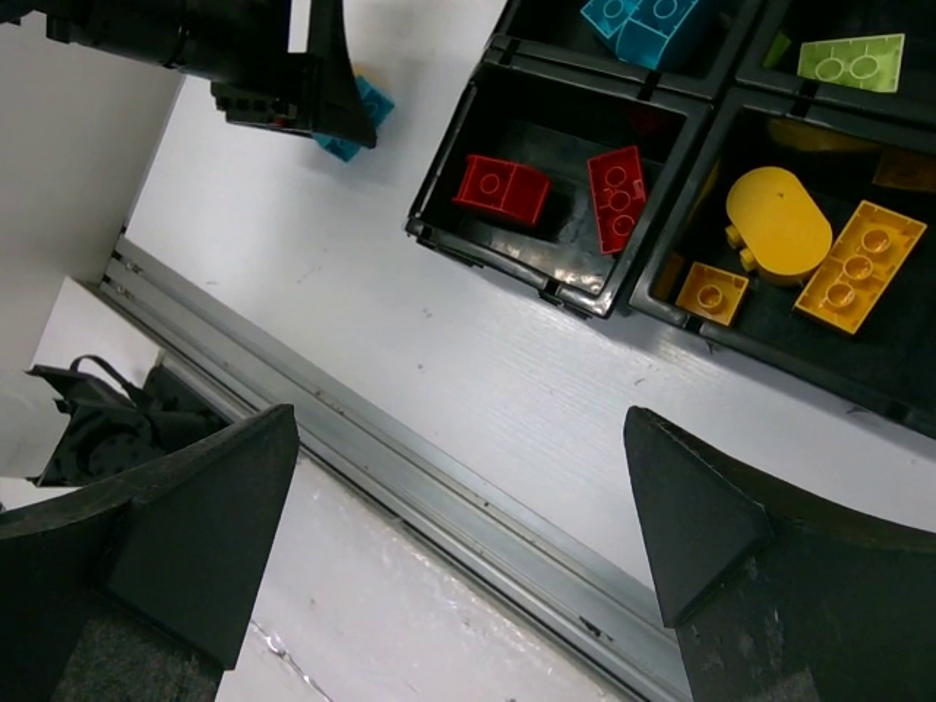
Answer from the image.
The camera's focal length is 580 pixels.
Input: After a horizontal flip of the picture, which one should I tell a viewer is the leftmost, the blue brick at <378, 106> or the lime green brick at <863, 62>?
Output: the lime green brick
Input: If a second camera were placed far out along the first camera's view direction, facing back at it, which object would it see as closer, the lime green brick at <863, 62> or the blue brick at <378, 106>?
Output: the blue brick
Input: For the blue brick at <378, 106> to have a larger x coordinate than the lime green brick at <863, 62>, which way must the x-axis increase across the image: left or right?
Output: left
